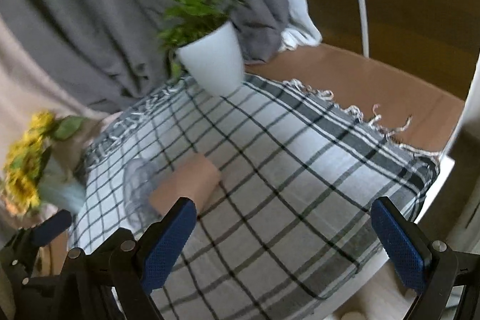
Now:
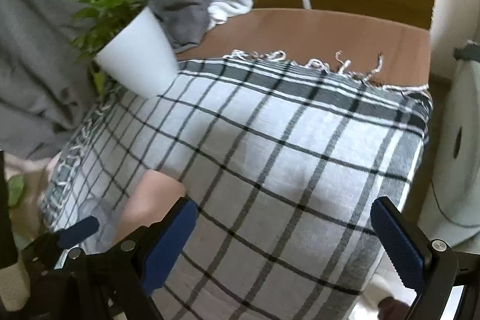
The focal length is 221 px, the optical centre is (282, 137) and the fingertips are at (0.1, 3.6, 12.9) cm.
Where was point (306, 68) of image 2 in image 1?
[345, 112]
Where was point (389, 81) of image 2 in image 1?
[408, 141]
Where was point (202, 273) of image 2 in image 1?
[209, 241]
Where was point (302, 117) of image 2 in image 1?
[328, 151]
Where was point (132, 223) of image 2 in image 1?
[167, 191]
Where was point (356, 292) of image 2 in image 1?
[315, 295]
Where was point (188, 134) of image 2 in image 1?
[237, 136]
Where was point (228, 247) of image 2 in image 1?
[237, 229]
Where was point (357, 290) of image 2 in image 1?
[316, 294]
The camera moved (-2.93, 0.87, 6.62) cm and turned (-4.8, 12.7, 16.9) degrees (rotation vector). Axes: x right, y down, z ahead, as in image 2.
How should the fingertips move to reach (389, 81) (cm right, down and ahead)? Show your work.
Match in image 1: (408, 141)
Lens distortion: too large to triangulate
Depth ≈ 26.2 cm
Right of the camera ≈ 14.2 cm
Down from the camera ≈ -7.4 cm
Offset = (right, down, depth) - fingertips = (14.2, -7.4, 26.2) - (0.1, 3.6, 12.9) = (14.1, -11.0, 13.3) cm
Between the fingers? no
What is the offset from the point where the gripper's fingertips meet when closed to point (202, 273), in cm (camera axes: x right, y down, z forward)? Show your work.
Match in image 1: (209, 241)
Lens distortion: too large to triangulate
Depth ≈ 19.5 cm
Right of the camera ≈ -8.8 cm
Down from the camera ≈ 14.8 cm
Offset = (right, down, depth) - fingertips = (-8.8, 14.8, 19.5) - (0.1, 3.6, 12.9) = (-8.9, 11.2, 6.6) cm
Between the fingers? no
